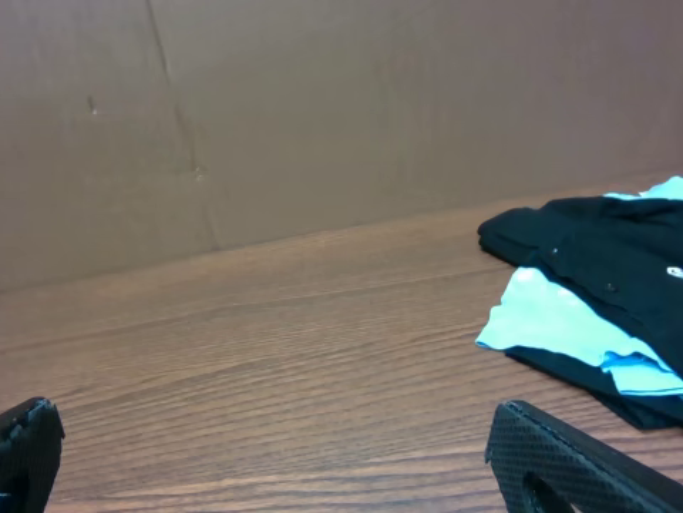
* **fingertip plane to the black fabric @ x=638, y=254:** 28.4 cm.
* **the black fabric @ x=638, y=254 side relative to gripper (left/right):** Right.
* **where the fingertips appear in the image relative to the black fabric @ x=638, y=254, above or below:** Below.
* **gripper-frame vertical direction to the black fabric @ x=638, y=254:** Down.
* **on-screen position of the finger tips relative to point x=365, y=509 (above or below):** Above.
